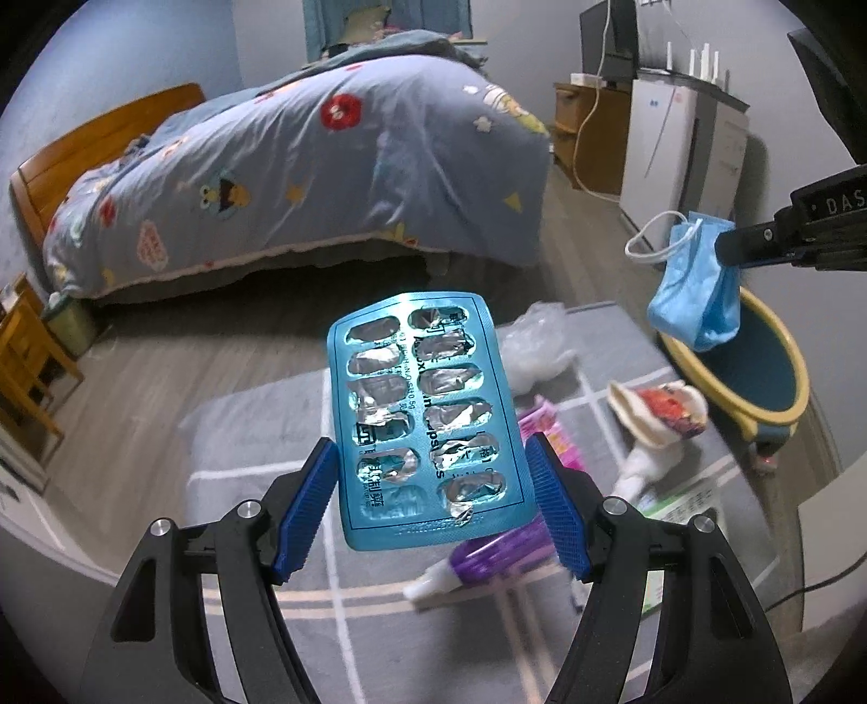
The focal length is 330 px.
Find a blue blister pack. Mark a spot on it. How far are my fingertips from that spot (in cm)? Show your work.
Where the fingertips would meet: at (433, 445), depth ~ 13.1 cm
Blue blister pack: at (434, 468), depth ~ 10.6 cm
Forward = object depth - fingertip depth = 10.6 - 13.1 = -2.5 cm
Right of the fingertips ~ 0.0 cm
Down from the fingertips ~ 0.1 cm
Distance = sqrt(forward**2 + right**2 + down**2) = sqrt((-2.5)**2 + 0.0**2 + 0.1**2) = 2.5 cm
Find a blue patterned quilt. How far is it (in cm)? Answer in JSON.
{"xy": [407, 150], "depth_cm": 45.4}
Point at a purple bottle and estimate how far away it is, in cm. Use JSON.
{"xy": [480, 558], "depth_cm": 18.3}
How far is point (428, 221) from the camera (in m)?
0.502
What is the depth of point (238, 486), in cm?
25.0
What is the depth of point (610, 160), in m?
1.105
